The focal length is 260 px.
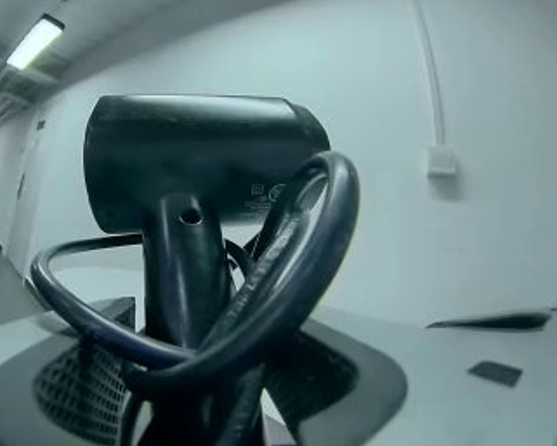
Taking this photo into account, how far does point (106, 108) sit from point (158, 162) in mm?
35

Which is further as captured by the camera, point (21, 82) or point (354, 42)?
point (21, 82)

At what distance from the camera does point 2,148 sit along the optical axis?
274.1 centimetres

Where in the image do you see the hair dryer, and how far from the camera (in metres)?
[198,162], 0.105 metres

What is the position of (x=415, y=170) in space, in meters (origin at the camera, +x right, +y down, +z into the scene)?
(0.482, -0.163, 0.912)

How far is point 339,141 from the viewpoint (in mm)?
1010

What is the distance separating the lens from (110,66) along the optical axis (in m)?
1.670

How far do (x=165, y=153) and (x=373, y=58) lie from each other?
117.5cm

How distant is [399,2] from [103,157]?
1408mm

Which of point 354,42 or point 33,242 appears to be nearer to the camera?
point 354,42

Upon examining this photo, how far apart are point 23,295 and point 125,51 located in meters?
2.509

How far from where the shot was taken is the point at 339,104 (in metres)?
1.020

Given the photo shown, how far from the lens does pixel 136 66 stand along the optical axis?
1.520 meters

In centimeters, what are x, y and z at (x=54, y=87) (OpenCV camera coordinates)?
(-263.2, -159.8, 209.7)

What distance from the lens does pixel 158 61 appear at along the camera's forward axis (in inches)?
56.47

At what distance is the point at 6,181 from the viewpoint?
243.6 cm

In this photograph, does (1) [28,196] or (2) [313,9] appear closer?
(2) [313,9]

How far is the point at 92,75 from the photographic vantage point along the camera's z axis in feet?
5.805
